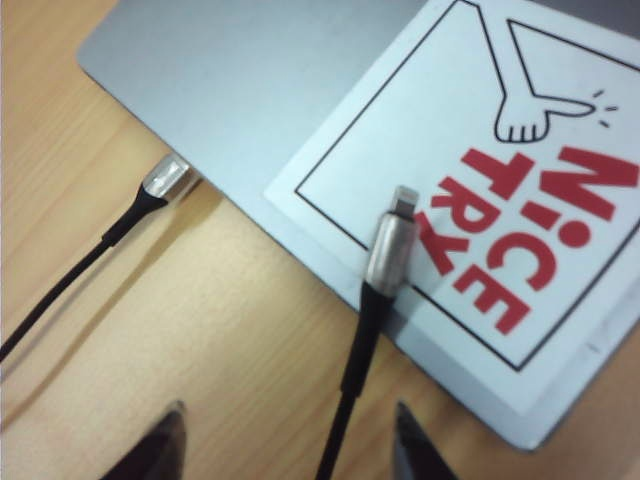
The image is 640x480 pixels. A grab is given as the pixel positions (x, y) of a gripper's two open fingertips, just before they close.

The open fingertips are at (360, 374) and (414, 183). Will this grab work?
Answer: No

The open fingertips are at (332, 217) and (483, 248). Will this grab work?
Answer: Yes

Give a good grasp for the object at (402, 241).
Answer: [[331, 265], [451, 293]]

